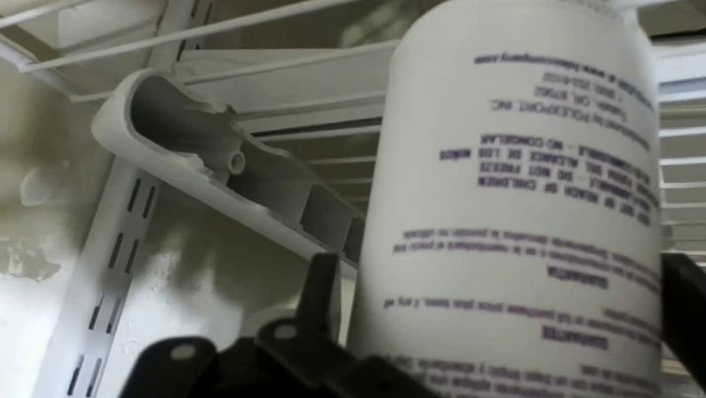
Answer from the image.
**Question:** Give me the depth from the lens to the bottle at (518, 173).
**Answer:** 0.124 metres

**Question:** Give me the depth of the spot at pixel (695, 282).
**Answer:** 0.132 metres

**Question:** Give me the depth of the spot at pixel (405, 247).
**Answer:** 0.129 metres

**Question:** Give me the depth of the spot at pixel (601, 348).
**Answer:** 0.114 metres

